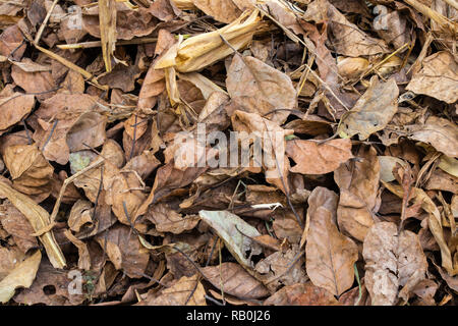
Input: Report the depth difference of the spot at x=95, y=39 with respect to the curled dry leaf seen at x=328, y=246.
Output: The spot at x=95, y=39 is farther by 3.9in.
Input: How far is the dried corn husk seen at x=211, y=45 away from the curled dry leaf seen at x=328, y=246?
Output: They're about 8.2in apart.
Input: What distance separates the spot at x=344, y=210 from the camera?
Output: 22.1in or so.
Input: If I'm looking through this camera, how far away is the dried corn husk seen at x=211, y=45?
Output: 23.7in from the camera.
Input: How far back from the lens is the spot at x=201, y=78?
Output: It's roughly 24.2in from the lens.
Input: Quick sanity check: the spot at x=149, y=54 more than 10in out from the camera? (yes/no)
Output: Yes
